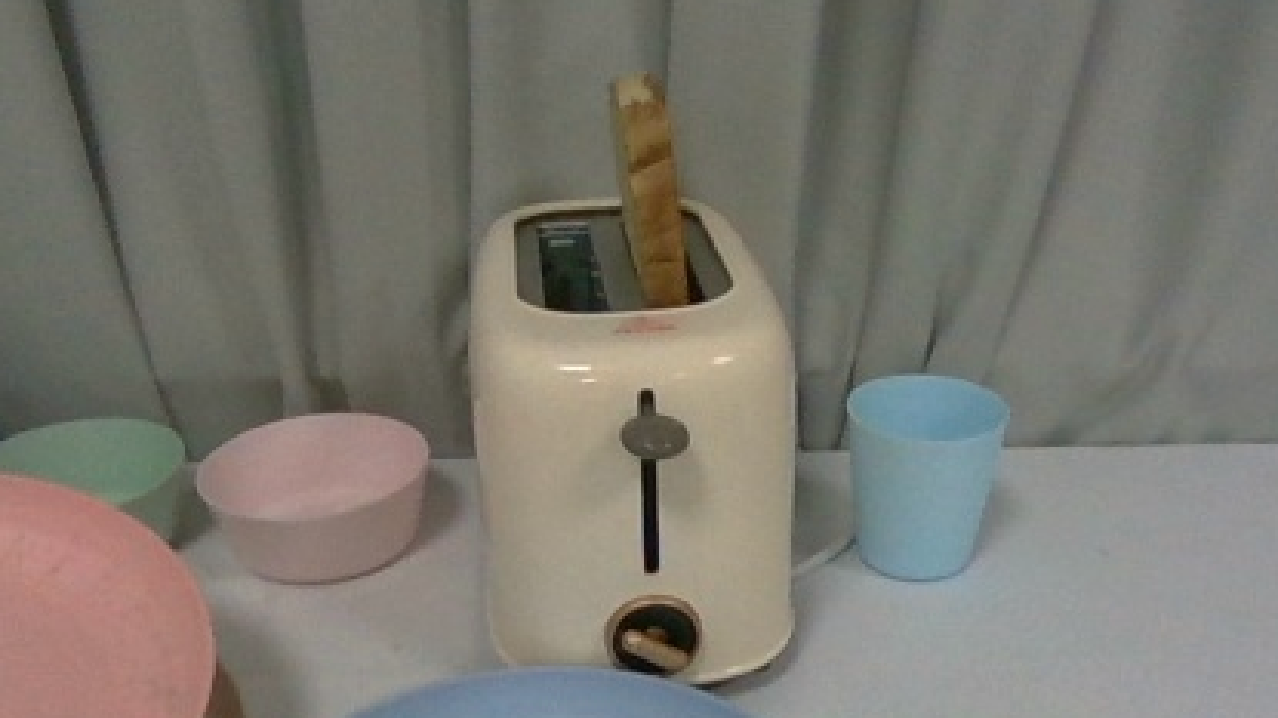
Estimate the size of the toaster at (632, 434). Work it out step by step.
Actual size ≈ 17.6 cm
Endpoints: (632, 263), (632, 667)
Size in the image = 667 − 263 = 404 px
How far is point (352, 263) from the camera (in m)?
0.640
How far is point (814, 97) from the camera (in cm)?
59.4
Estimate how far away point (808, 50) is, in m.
0.573
